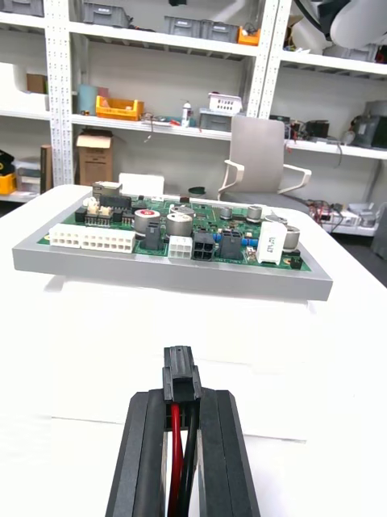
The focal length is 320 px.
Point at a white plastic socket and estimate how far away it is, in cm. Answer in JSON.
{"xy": [176, 246], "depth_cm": 19.3}
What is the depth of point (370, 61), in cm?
227.9
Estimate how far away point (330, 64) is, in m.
2.239
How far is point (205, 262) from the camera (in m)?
0.195
